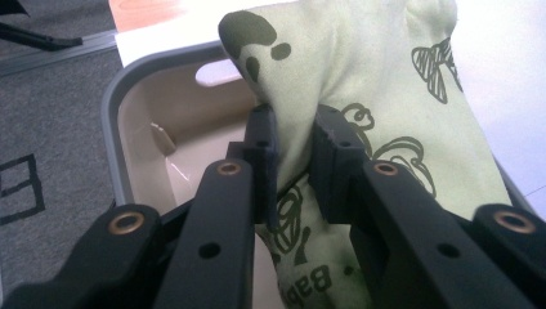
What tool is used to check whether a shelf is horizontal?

A spirit level

how far is point 368,222 from point 260,57 in real life

66 millimetres

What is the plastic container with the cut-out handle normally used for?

Holding or carrying things

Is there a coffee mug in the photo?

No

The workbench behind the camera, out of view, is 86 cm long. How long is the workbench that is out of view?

86 cm

Is it the case that point 414,277 is closer to the camera than point 21,88? Write 1 for yes and 0 for no.

1

Give me the range from the camera to the smooth beige plastic tub @ 144,138.

190 millimetres

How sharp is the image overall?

Slightly soft and grainy

